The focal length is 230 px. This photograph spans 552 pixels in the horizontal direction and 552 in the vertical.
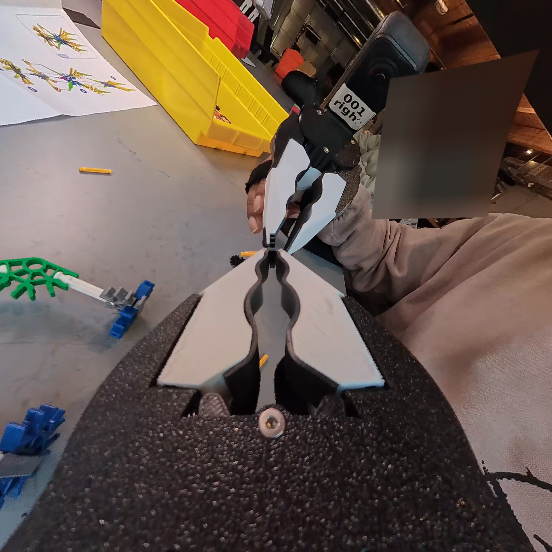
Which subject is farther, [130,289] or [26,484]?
[130,289]

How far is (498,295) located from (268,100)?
1.693 feet

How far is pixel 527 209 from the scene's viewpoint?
4577 mm

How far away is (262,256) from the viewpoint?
124mm

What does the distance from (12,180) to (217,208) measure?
0.18 meters

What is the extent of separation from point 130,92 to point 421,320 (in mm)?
513

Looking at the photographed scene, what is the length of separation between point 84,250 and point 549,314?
0.40 meters

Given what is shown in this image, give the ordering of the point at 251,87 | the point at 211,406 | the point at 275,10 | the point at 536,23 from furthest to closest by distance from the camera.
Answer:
the point at 275,10 > the point at 536,23 > the point at 251,87 > the point at 211,406

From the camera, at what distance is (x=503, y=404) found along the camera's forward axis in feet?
0.61

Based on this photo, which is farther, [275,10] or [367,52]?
[275,10]

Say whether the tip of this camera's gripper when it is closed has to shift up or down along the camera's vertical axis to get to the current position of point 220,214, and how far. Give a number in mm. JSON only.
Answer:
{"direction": "up", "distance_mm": 66}

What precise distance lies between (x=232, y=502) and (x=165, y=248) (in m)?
0.21

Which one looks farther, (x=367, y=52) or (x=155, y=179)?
(x=155, y=179)

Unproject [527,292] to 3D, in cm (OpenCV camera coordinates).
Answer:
(26.2, 1.7, 24.1)

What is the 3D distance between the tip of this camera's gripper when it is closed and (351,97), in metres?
0.17

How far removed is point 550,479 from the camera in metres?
0.15

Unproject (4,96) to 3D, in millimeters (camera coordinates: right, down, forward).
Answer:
(-238, -158, 203)

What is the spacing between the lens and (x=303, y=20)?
4760mm

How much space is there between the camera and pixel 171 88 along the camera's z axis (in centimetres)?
35.4

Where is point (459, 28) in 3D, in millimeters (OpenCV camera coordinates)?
(3230, -4365, 4081)

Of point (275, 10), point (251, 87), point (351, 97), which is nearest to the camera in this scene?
point (351, 97)

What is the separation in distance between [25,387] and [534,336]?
363 mm

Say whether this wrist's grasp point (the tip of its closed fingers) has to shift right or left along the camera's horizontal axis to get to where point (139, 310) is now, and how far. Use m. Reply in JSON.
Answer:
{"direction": "left", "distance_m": 0.084}

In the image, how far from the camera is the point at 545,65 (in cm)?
273.9

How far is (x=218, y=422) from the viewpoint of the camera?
52 mm

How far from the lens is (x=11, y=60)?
0.23m

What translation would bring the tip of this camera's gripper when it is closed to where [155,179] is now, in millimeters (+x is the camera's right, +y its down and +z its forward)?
(-137, -95, 110)
